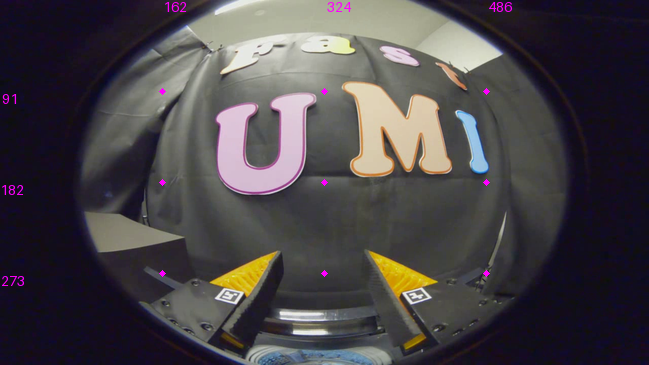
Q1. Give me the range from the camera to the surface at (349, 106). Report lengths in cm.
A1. around 38.9 cm

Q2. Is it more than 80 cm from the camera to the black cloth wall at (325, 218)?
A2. nope

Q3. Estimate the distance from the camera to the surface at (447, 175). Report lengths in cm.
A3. around 39.4 cm

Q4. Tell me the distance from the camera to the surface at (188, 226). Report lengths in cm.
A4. around 36.2 cm

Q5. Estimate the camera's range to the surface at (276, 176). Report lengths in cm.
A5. around 38.2 cm

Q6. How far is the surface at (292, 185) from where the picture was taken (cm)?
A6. around 38.2 cm

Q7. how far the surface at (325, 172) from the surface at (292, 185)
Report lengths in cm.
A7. around 8.5 cm

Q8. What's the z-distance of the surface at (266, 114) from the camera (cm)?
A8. around 38.5 cm

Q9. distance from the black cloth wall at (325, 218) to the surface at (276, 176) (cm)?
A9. around 16.1 cm

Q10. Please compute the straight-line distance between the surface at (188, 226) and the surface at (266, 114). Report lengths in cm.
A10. around 44.9 cm

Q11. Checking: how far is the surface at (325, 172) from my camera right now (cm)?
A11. around 38.3 cm

